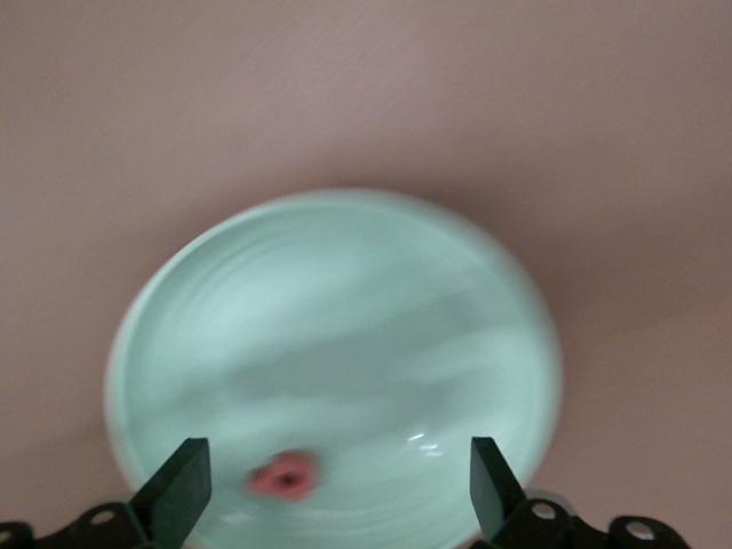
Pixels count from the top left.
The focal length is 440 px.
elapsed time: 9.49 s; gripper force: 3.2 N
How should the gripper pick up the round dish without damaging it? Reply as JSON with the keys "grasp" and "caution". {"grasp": "Close the jaws gently on the rim and keep the dish level while lifting", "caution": "Avoid squeezing hard or tilting, since the dish may be breakable and the small item on it could slide off"}
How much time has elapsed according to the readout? 9.49 seconds
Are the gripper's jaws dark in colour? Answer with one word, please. Yes
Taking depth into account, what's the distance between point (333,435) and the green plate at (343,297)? 0.074 m
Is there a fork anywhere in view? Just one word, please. No
